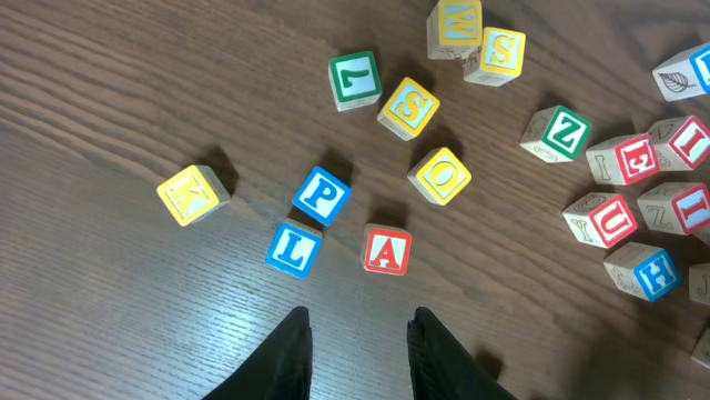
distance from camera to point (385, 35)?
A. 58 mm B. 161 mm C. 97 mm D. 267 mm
D.
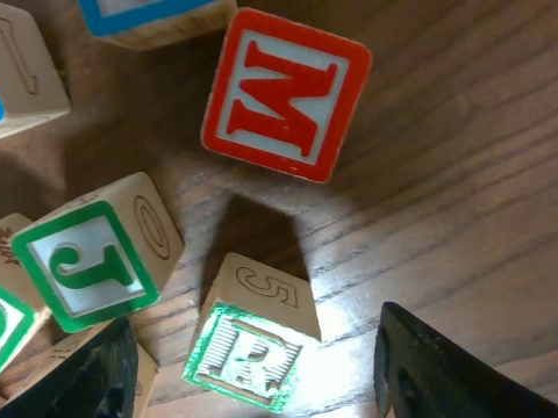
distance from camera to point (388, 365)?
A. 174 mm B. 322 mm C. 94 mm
C.
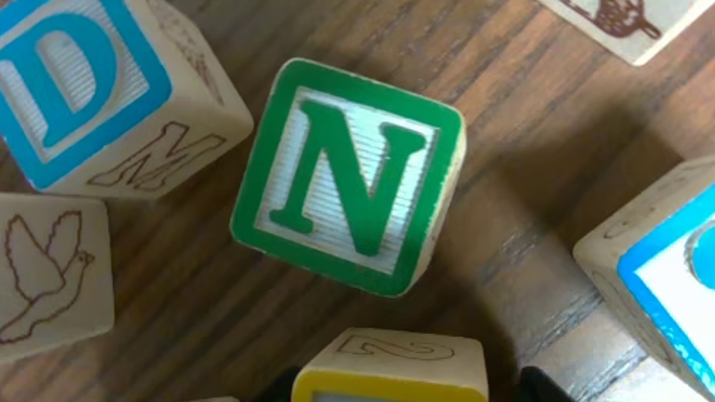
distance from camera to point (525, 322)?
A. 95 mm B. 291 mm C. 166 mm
A.
